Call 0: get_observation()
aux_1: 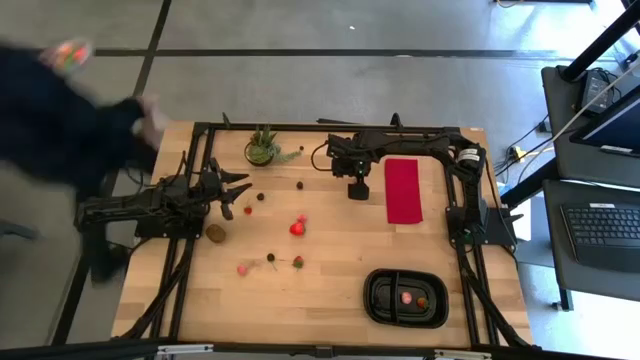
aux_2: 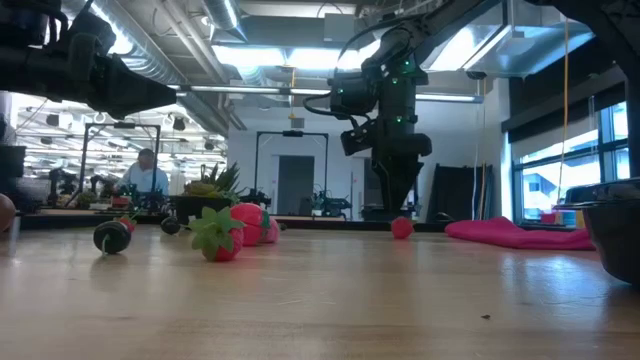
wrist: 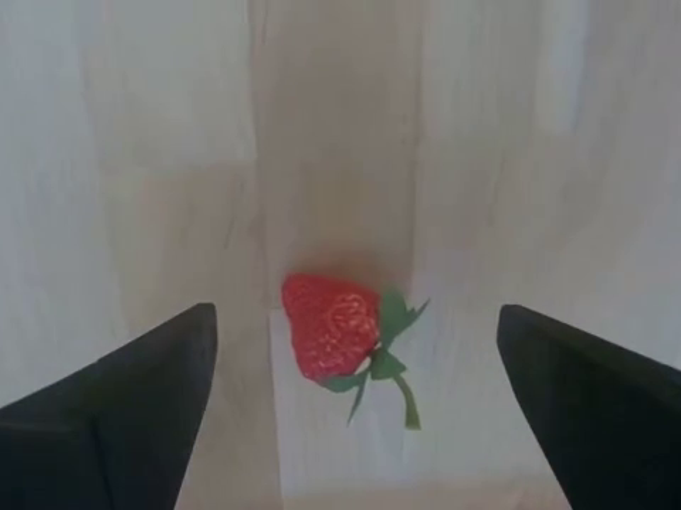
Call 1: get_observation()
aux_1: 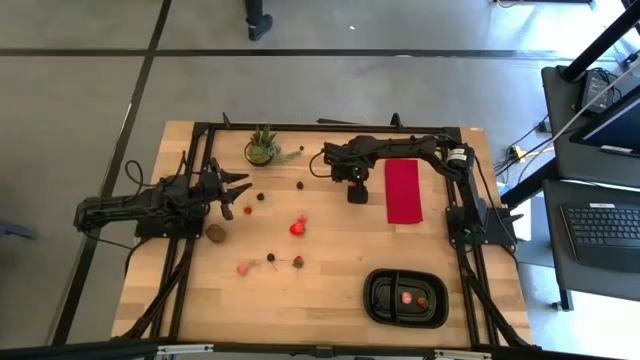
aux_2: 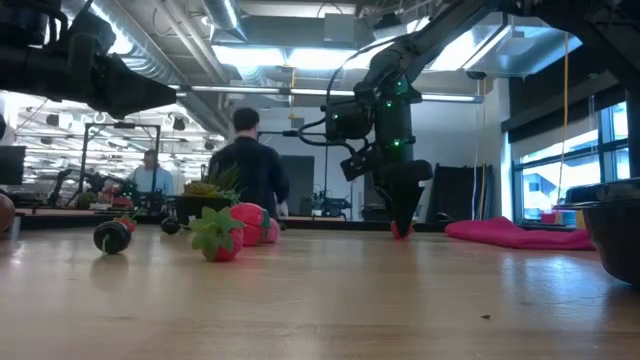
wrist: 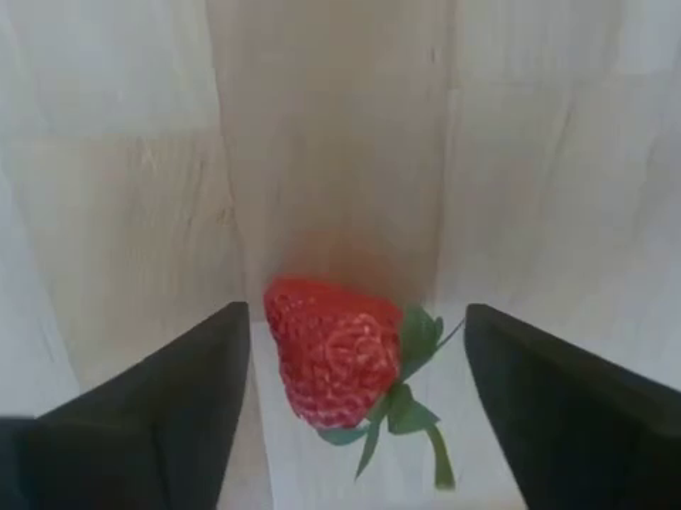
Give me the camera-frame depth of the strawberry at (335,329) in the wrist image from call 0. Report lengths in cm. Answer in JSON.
{"value_cm": 12.0}
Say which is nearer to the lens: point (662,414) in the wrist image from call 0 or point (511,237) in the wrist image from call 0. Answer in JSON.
{"value": "point (662,414) in the wrist image from call 0"}
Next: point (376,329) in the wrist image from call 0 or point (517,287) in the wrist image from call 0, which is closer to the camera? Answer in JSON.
{"value": "point (376,329) in the wrist image from call 0"}
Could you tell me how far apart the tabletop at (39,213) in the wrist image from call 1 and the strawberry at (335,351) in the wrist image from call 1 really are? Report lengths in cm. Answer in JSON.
{"value_cm": 6.8}
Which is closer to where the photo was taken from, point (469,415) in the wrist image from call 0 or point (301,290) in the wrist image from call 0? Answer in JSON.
{"value": "point (301,290) in the wrist image from call 0"}
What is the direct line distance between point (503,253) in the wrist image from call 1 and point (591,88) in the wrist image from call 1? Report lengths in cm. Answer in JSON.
{"value_cm": 3.6}
